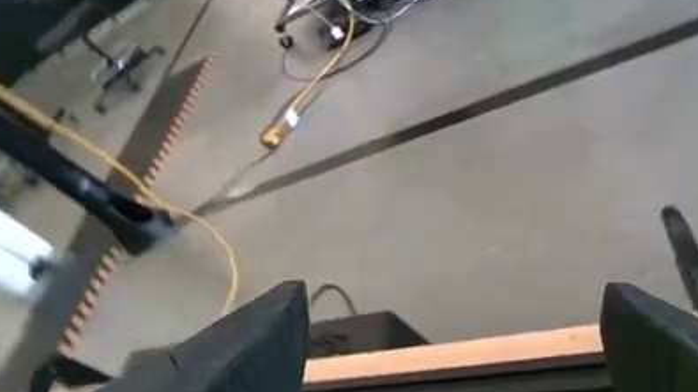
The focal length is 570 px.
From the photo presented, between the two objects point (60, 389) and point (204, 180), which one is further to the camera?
point (204, 180)

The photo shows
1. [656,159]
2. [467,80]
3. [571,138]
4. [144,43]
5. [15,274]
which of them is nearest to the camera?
[656,159]

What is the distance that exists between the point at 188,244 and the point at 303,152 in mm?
630

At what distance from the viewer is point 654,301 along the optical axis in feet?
0.294

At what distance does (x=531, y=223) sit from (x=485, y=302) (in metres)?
0.246

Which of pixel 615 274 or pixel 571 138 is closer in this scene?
pixel 615 274

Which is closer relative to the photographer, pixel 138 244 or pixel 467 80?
pixel 467 80

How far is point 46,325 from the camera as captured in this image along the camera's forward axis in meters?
2.793

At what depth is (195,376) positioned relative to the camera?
0.228 feet

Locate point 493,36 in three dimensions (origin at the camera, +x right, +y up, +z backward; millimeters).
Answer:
(544, 596, -2106)

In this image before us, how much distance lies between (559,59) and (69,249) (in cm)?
267.7

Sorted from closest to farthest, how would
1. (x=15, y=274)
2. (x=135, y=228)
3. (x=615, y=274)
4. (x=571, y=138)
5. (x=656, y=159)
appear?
(x=615, y=274), (x=656, y=159), (x=571, y=138), (x=135, y=228), (x=15, y=274)

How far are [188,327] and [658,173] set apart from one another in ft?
5.347

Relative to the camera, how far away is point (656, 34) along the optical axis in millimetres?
1603

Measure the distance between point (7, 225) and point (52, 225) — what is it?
0.434 m

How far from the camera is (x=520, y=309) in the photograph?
1.327 metres

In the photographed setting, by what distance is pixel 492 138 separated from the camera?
69.36 inches

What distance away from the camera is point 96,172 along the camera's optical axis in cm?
350.5

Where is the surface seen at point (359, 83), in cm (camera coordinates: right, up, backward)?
(5.3, 48.2, -248.8)

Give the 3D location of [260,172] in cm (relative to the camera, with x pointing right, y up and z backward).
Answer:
(-37.3, 10.2, -252.9)

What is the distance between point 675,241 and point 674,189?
116.0 centimetres

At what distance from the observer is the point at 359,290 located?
67.30 inches

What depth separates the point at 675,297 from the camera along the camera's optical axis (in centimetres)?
111.3
